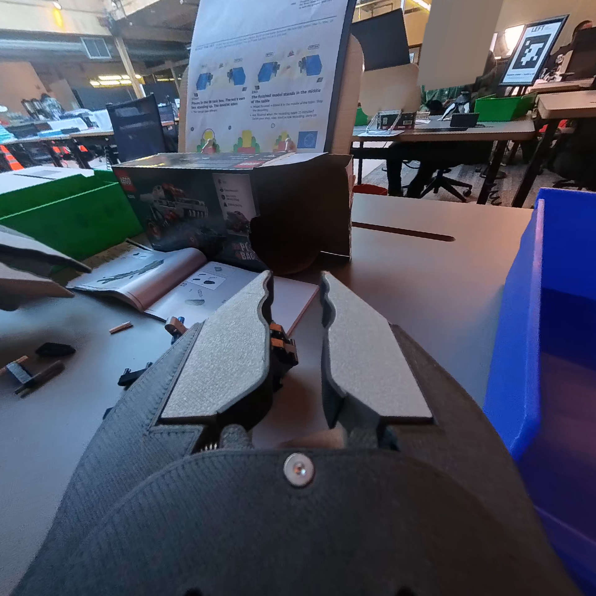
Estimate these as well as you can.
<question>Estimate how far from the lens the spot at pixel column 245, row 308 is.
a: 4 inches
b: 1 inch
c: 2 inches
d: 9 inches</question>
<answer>a</answer>
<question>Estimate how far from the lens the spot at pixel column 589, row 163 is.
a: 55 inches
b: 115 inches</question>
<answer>a</answer>
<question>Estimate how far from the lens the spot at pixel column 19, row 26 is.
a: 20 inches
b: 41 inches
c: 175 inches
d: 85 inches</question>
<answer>c</answer>
